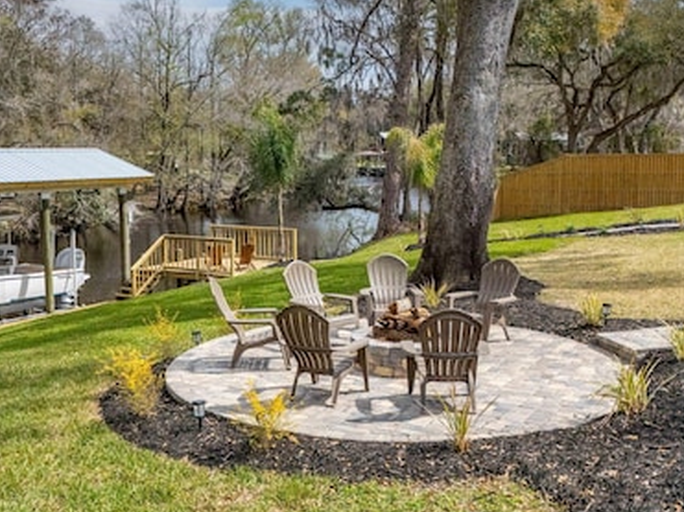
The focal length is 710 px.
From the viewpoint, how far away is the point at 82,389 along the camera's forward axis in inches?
257

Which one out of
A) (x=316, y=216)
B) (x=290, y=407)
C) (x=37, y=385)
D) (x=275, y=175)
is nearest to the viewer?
(x=290, y=407)

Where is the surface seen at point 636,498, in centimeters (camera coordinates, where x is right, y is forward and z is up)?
(163, 409, -134)

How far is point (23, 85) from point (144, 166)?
704 cm

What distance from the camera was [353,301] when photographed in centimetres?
784

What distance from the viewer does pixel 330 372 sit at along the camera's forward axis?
5.74 m

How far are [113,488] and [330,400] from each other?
1958 millimetres

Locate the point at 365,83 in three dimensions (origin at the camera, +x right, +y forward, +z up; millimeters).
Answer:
(1026, 31245, 7597)

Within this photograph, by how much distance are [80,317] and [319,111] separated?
19436mm

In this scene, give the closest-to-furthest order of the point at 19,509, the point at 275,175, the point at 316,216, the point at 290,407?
the point at 19,509, the point at 290,407, the point at 275,175, the point at 316,216

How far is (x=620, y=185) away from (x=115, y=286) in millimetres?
16663

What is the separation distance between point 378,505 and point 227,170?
34.9 m

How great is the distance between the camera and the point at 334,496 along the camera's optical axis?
4.28 metres

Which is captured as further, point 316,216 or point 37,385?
point 316,216

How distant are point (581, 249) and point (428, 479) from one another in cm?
1063

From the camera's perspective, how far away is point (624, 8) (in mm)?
22601

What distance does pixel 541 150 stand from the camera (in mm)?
35506

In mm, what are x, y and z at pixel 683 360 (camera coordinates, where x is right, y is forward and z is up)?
(3064, 6657, -936)

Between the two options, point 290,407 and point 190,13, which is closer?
point 290,407

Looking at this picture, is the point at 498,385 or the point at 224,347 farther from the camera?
the point at 224,347

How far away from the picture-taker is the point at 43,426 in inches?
219

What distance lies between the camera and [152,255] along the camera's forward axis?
1876 centimetres

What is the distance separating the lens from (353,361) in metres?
6.01
